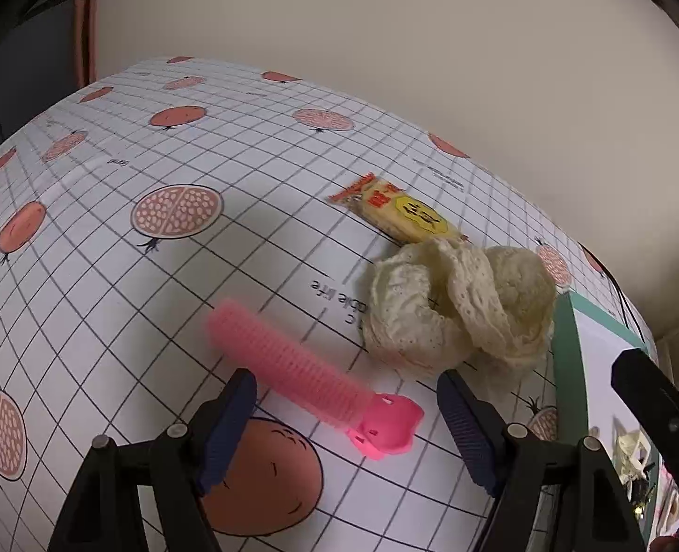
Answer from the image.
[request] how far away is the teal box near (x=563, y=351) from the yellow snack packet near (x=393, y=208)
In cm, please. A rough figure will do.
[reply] 18 cm
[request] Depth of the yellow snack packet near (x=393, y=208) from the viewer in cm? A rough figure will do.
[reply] 19 cm
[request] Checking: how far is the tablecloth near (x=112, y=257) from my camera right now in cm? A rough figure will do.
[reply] 15 cm
